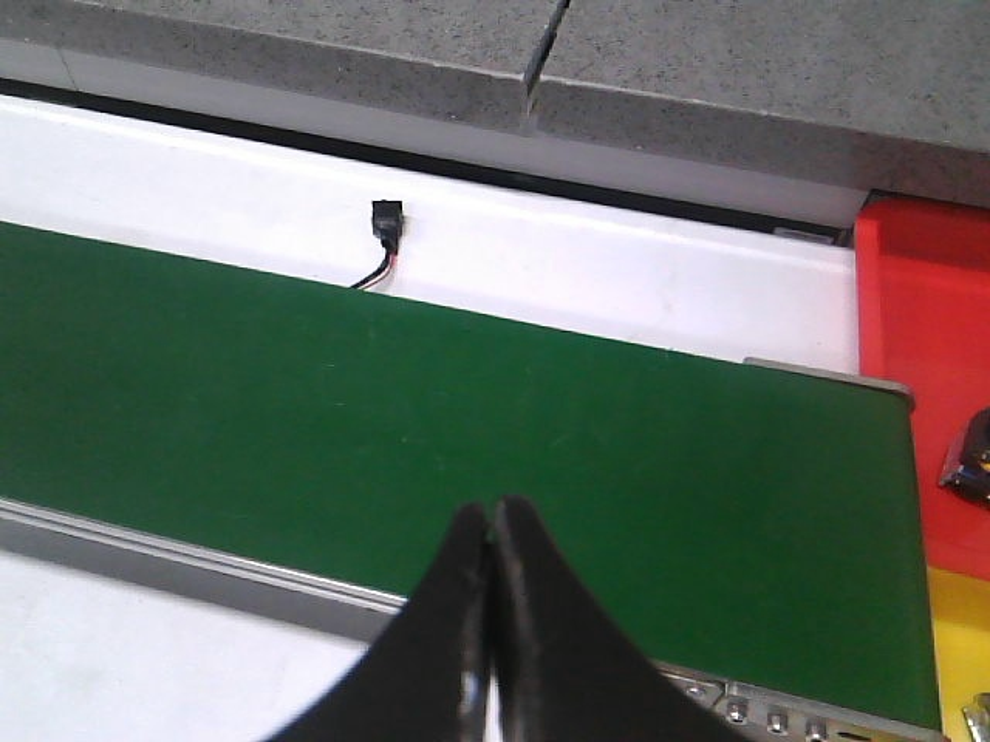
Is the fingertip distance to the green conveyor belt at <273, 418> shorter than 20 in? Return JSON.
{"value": true}
